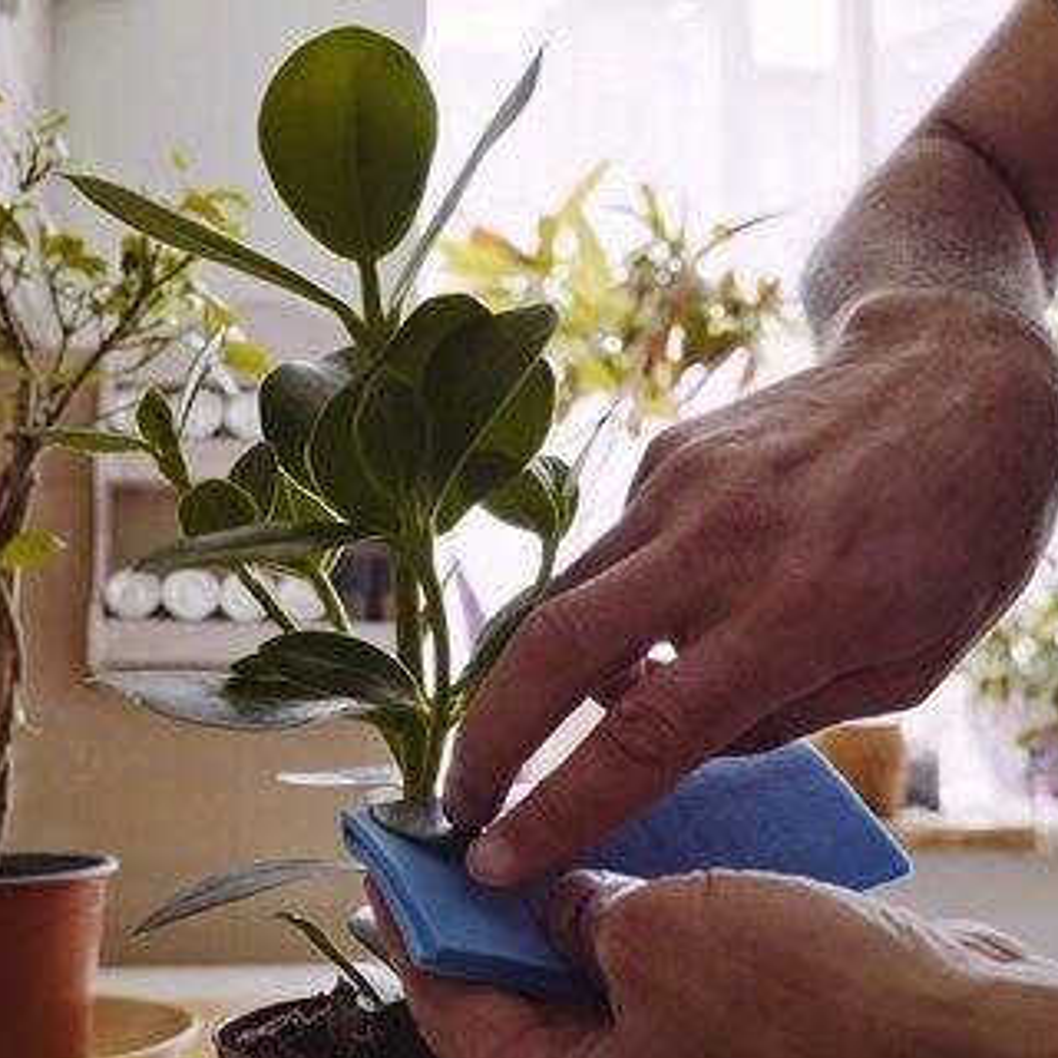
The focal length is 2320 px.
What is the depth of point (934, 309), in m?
0.946
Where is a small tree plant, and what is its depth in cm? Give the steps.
Position in the image: (362, 438)
Endpoints: (355, 986), (375, 34)
Size in the image = sqrt((375 - 355)**2 + (986 - 34)**2) = 952 px
Actual size ~ 34.4 cm
Distance = focal length * actual size / size in the image = 2320 * 34.4 / 952 = 83.8 cm
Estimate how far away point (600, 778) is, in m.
0.823
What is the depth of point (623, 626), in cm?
83.1
